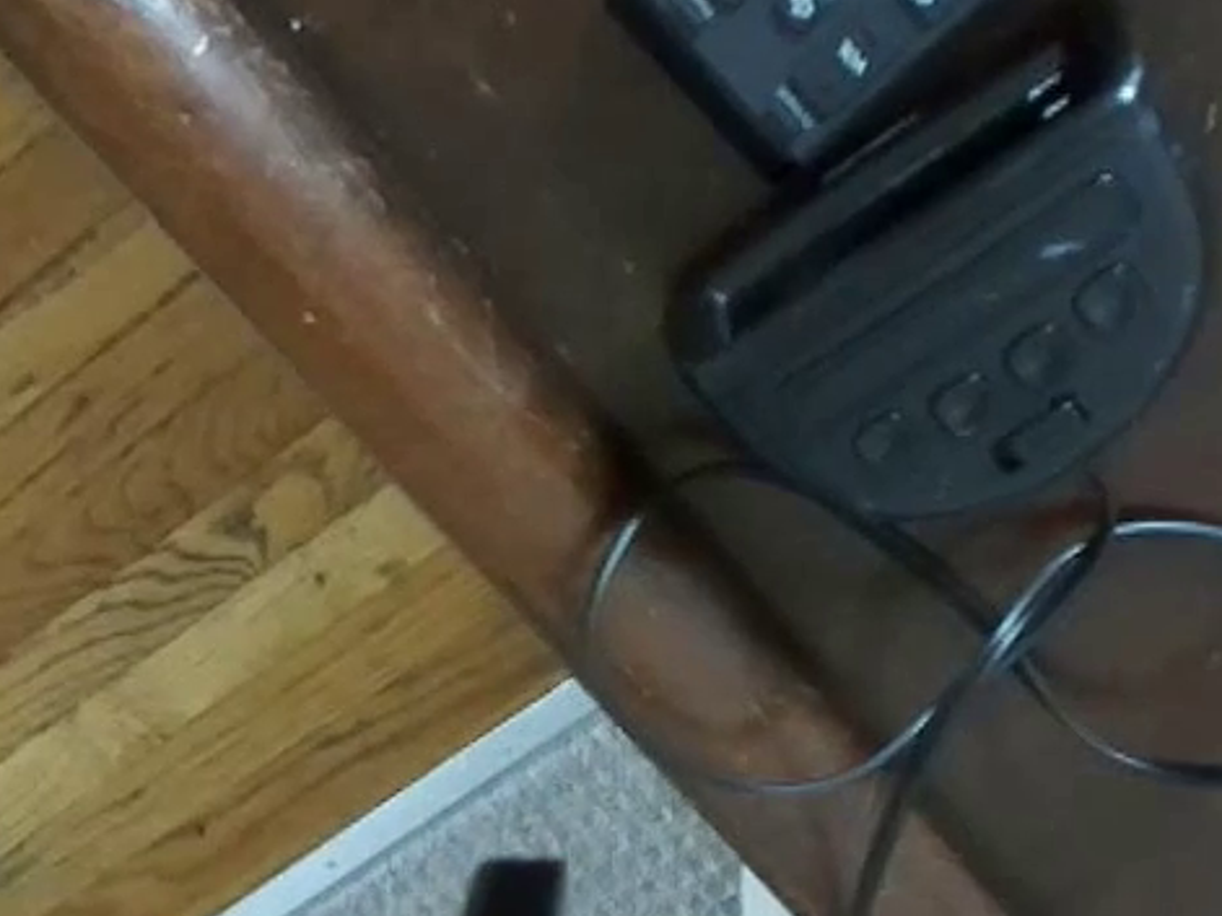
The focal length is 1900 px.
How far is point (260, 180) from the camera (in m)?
0.340
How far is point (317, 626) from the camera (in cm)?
122.2
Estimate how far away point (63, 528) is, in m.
1.189
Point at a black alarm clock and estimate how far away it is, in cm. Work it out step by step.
Location: (963, 312)
Opposite edges: (752, 455), (1183, 171)
Size in the image = √((1183 − 752)² + (455 − 171)²) = 516 px
Physical size ≈ 8.9 cm
Distance from the camera = focal length × physical size ÷ size in the image = 1900 × 8.9 ÷ 516 = 32.8 cm
